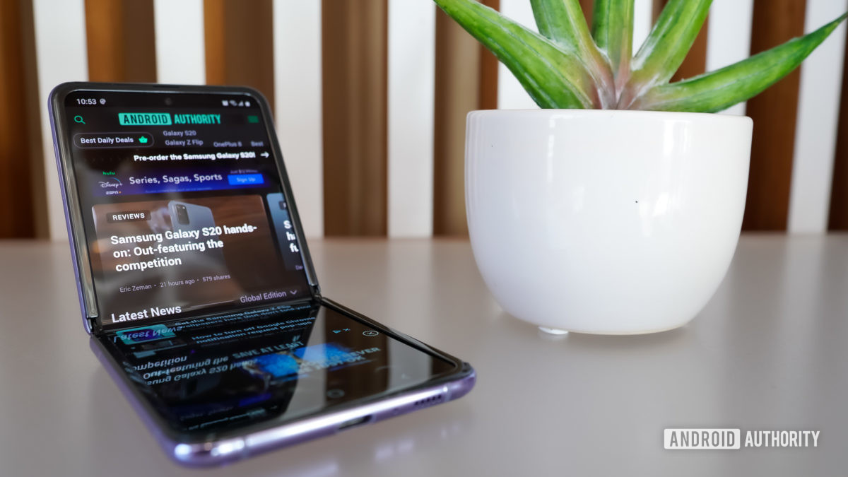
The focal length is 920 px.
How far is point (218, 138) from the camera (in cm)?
32.6
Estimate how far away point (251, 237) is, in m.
0.315
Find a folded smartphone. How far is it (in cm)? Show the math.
Position in the image: (219, 279)
Edge pixels: (66, 85), (338, 429)
Span in the image = √((338 − 66)² + (429 − 85)²) = 439 px
Actual span ≈ 13.9 cm
Depth = focal length × actual span ÷ span in the image = 920 × 13.9 ÷ 439 = 29.1 cm
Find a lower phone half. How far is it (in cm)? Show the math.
Position in the image: (274, 378)
Edge pixels: (118, 381), (470, 371)
Span in the image = √((470 − 118)² + (381 − 371)²) = 352 px
Actual span ≈ 9.1 cm
Depth = focal length × actual span ÷ span in the image = 920 × 9.1 ÷ 352 = 23.8 cm
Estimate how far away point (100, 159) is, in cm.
30.0
